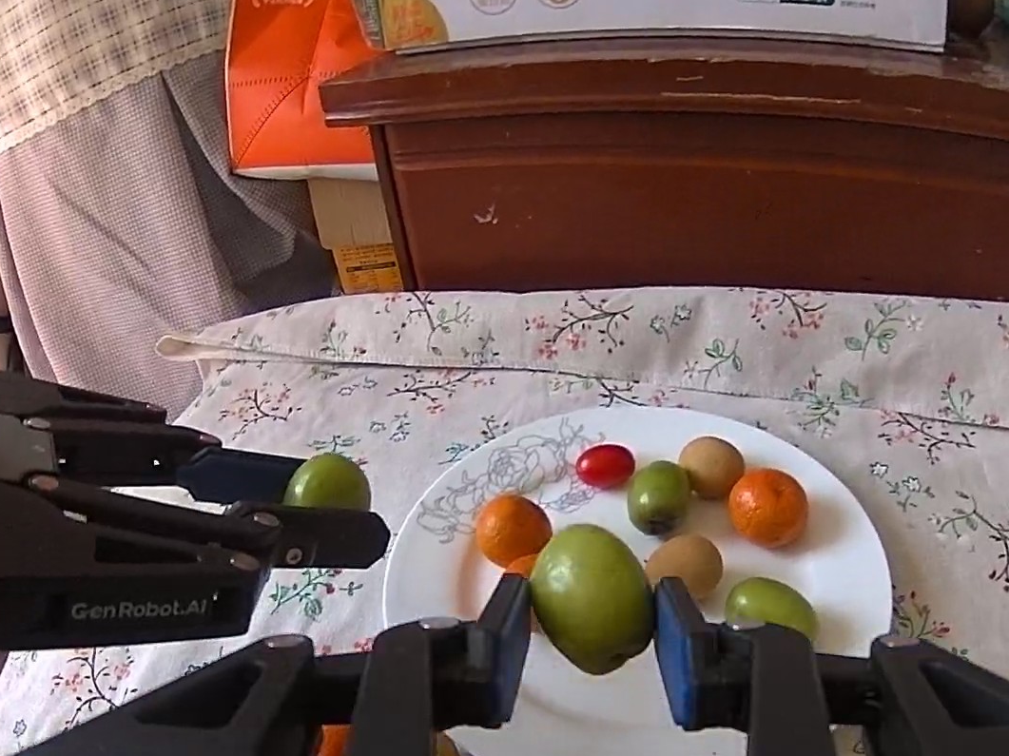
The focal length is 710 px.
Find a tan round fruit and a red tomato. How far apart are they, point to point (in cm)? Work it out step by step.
Tan round fruit: pixel (711, 466), depth ~ 30.4 cm
Red tomato: pixel (606, 466), depth ~ 31.9 cm
Offset across the image ~ 4.5 cm
Depth offset = 31.9 - 30.4 = 1.5 cm
Straight-line distance = sqrt(offset across the image**2 + depth offset**2) = sqrt(4.5**2 + 1.5**2) = 4.7 cm
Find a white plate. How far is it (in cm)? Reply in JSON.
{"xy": [574, 727], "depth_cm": 22.8}
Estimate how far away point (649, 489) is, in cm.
29.3
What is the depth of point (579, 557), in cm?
13.3
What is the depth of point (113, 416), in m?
0.19
